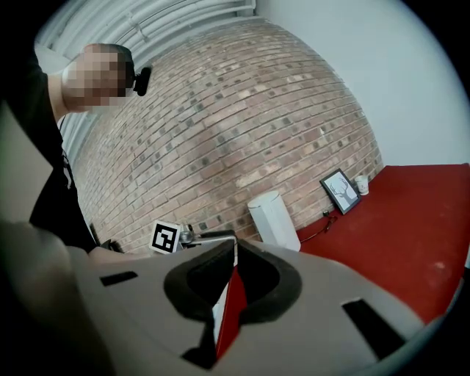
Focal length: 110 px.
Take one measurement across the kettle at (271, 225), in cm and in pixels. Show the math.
True span ~ 13.0 cm
Edge pixels: (258, 231), (290, 217)
Span in pixels = sqrt((290 - 258)**2 + (231 - 217)**2) = 35 px
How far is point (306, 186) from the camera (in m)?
0.50
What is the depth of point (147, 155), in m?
0.56
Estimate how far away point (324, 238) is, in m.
0.35
